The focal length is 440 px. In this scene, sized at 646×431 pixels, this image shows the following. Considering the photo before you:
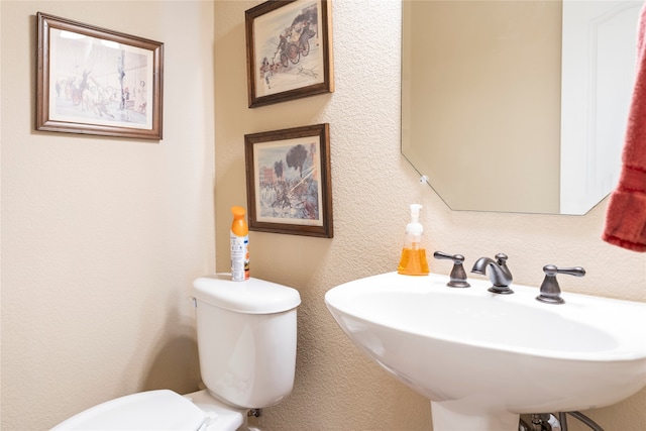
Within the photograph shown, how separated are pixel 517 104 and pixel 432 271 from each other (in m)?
0.46

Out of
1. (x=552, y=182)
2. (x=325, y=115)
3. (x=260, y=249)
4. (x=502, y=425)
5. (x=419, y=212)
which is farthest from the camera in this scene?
(x=260, y=249)

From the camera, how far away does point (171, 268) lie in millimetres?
1709

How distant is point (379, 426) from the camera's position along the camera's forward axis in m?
1.29

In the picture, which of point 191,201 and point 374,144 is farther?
point 191,201

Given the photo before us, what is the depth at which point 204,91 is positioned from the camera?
5.92 ft

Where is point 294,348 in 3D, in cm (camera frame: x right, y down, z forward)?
(-9, 41, 135)

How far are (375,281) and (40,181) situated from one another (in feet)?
3.62

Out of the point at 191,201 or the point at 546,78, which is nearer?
the point at 546,78

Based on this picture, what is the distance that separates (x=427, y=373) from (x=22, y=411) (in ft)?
4.37

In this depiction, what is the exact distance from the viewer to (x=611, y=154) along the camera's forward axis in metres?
0.90

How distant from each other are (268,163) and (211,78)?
53 cm

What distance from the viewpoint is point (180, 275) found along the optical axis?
68.4 inches

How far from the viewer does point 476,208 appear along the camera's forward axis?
1.08 meters

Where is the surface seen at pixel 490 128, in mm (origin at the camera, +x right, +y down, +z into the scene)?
(406, -211, 1068)

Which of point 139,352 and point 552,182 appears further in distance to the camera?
point 139,352

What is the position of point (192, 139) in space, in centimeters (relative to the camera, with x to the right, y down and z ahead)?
(-52, -30, 177)

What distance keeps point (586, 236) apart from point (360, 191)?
1.98ft

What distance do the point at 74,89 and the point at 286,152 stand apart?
72 centimetres

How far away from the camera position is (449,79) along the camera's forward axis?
1.13 metres

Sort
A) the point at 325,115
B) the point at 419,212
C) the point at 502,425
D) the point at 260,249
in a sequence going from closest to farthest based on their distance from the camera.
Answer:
the point at 502,425 → the point at 419,212 → the point at 325,115 → the point at 260,249

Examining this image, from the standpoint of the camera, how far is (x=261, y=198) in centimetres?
161

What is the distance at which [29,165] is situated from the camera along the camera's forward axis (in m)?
1.37
